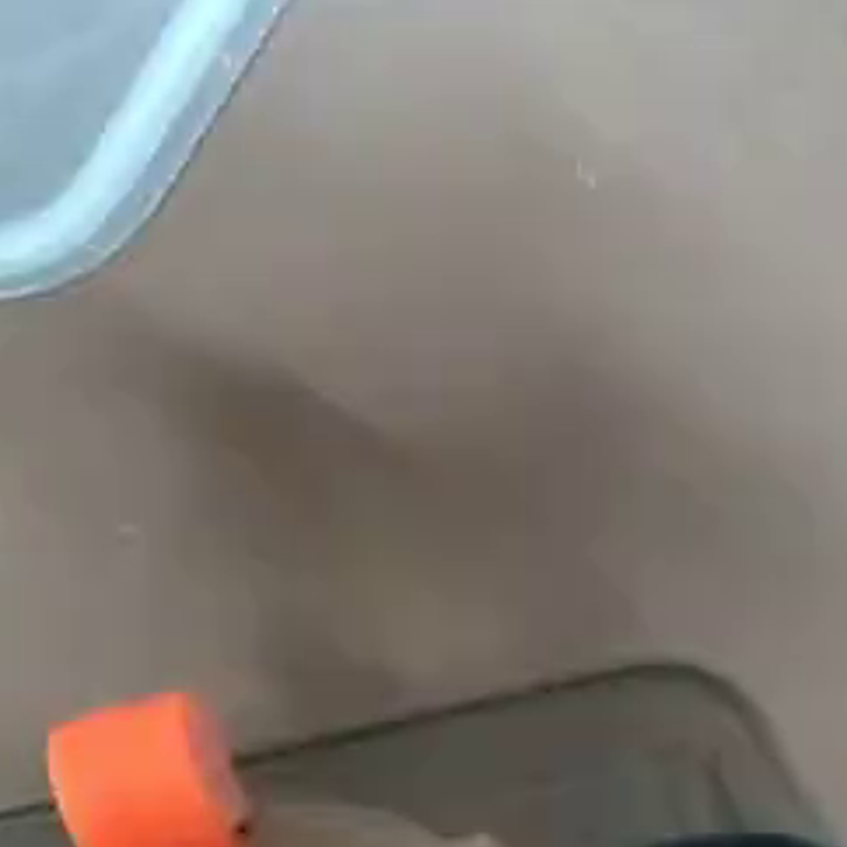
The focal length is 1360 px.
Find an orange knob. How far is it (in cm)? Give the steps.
Location: (141, 782)
Edges: (73, 837), (235, 779)
Span in the image = √((235 - 73)² + (837 - 779)²) = 172 px
Actual span ≈ 1.7 cm
Depth = focal length × actual span / span in the image = 1360 × 1.7 / 172 = 13.4 cm
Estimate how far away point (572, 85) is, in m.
0.175
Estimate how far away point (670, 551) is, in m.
0.202
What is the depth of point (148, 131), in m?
0.177
